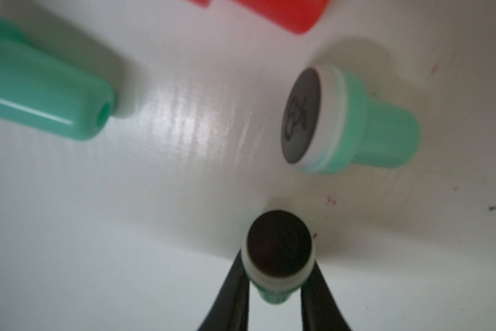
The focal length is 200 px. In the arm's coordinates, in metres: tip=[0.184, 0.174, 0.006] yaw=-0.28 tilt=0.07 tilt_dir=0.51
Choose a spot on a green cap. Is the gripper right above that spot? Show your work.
Green cap: at (37, 92)
Going straight down, the gripper lands at: (275, 249)
Gap right in the image ≈ -0.059 m
Gap up in the image ≈ 0.076 m
Image right, in the arm's axes = (cos(yaw), sin(yaw)) = (cos(-0.28), sin(-0.28)) = (0.961, -0.276)
Image up, in the arm's axes = (-sin(yaw), cos(yaw)) = (0.276, 0.961)
Move = gap right × image right + gap up × image up = -0.059 × (0.961, -0.276) + 0.076 × (0.276, 0.961) = (-0.036, 0.089) m
New position = tip + move = (0.184, 0.174) + (-0.036, 0.089) = (0.148, 0.263) m
Length of the move = √((-0.036)² + 0.089²) = 0.096 m
Lined up (within 0.02 m)? 0.096 ≥ 0.02, so no
